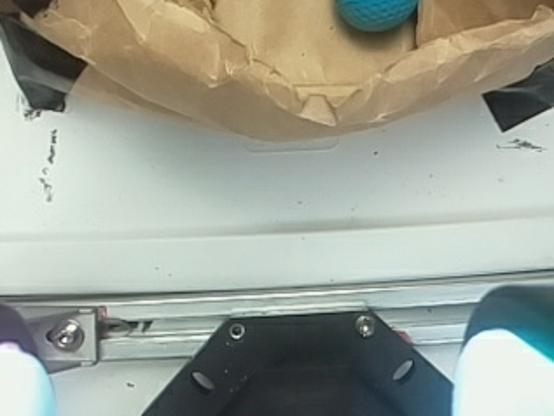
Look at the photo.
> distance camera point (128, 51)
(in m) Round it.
Approximately 0.16 meters.
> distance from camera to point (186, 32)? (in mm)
Approximately 158 millimeters.
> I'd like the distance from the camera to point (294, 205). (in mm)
Approximately 288 millimeters.
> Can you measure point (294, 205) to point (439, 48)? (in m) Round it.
Approximately 0.14 meters.
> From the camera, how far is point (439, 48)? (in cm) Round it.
Approximately 16 centimeters.
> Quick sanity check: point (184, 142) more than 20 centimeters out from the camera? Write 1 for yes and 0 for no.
1
